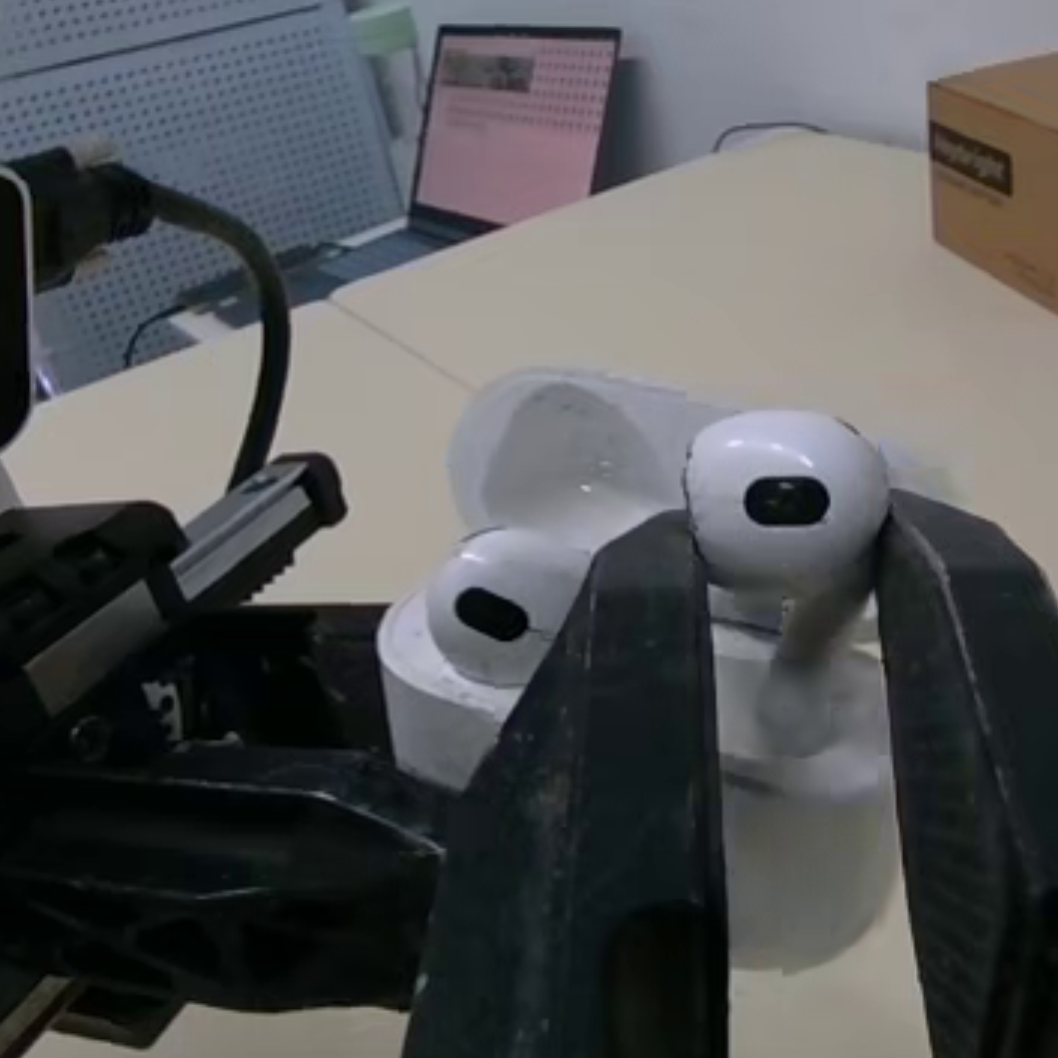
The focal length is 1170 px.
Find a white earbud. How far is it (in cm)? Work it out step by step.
Position in the image: (756, 487)
Edges: (786, 412), (786, 753)
Apparent size = 753 - 412 = 341 px
Physical size: about 2.9 cm
Depth = focal length * physical size / apparent size = 1170 * 2.9 / 341 = 10.0 cm
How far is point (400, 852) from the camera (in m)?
0.10
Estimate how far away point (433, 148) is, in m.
1.12
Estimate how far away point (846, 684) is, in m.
0.10
